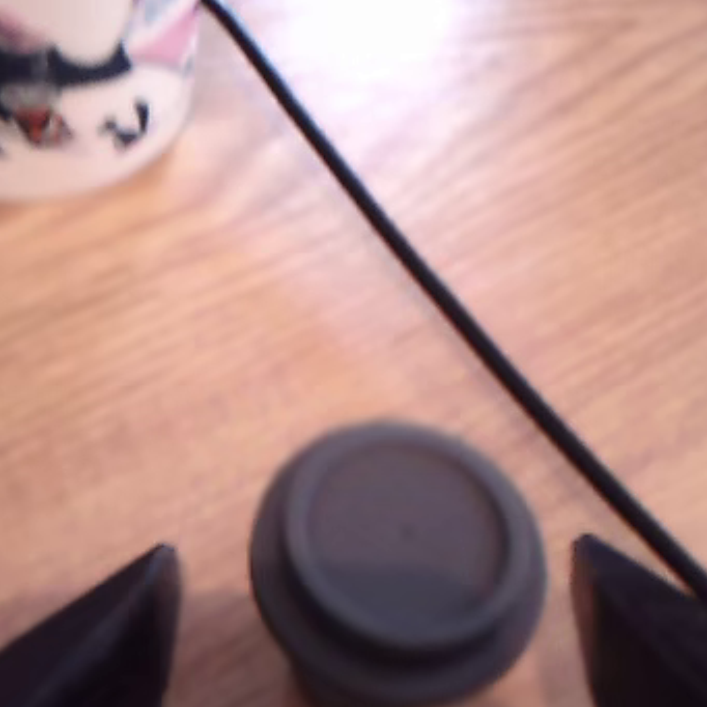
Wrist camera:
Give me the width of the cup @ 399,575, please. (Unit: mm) 34 mm
